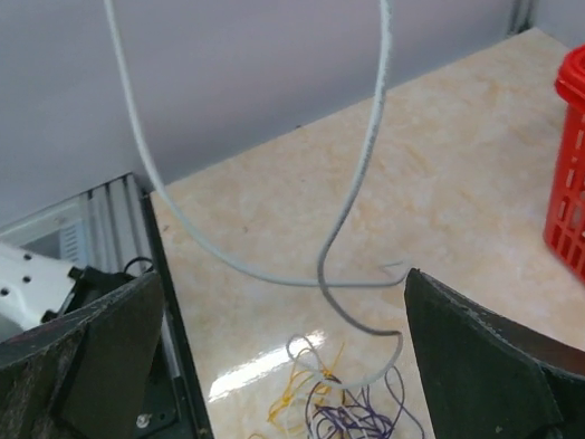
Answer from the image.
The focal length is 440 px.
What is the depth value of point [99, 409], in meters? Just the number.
0.097

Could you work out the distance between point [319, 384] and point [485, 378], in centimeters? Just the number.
40.0

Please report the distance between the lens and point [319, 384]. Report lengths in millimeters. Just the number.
463

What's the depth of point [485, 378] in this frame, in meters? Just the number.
0.089

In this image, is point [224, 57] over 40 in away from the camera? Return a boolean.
False

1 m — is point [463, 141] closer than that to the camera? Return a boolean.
True

